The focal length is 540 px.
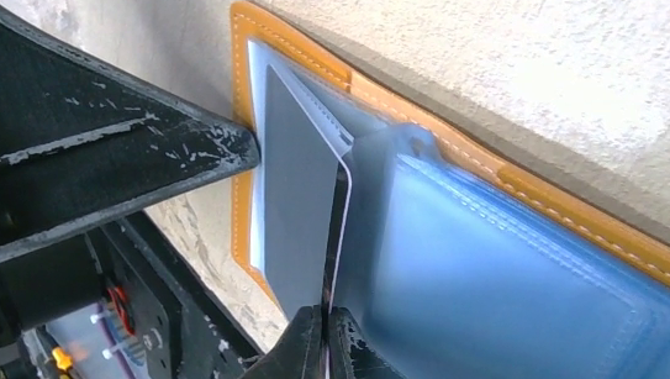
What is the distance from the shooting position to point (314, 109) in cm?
13.9

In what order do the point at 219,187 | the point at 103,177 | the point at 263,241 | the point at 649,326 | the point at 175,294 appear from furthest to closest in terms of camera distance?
the point at 175,294 → the point at 219,187 → the point at 263,241 → the point at 103,177 → the point at 649,326

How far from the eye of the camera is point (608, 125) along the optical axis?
0.09 m

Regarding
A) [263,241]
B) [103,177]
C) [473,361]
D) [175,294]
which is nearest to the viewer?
[473,361]

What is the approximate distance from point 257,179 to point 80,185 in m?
0.06

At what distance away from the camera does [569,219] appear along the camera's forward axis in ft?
0.33

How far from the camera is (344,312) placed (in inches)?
5.12

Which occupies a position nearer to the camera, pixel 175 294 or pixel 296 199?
pixel 296 199

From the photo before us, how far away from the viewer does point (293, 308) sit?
174 millimetres

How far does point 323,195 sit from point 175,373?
224mm

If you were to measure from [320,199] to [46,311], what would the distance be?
24.9cm

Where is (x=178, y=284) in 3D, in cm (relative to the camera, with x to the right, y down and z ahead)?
(-8.4, 5.1, 28.4)

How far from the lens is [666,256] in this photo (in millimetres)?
90

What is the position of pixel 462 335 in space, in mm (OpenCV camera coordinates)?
(29, 33, 120)

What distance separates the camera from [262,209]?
0.18m

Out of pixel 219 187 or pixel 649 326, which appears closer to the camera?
pixel 649 326

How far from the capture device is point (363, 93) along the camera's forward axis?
135 millimetres

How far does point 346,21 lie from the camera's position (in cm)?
13.5

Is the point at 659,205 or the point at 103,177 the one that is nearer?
the point at 659,205

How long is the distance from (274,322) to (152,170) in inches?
3.47

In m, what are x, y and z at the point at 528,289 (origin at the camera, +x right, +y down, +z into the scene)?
(0.038, 0.020, 0.104)

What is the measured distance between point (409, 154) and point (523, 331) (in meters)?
0.04

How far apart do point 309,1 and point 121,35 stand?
0.13 m
